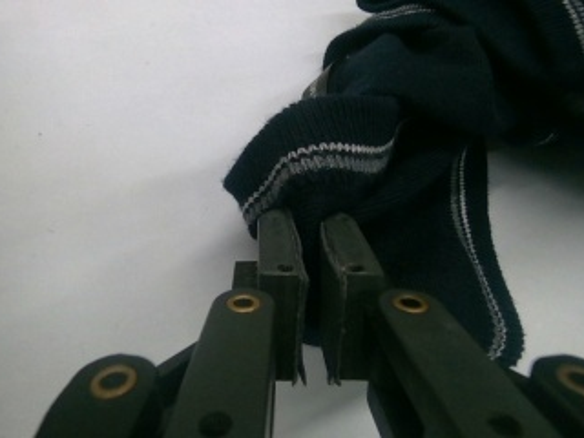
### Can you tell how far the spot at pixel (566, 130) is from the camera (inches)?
7.3 in.

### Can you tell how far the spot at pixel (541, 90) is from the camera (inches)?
6.7 in.

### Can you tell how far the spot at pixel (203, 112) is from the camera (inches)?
7.9 in.

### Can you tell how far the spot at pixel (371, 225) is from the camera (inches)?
4.7 in.

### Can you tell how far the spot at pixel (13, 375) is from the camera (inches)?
4.5 in.

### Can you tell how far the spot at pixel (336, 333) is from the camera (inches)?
3.1 in.

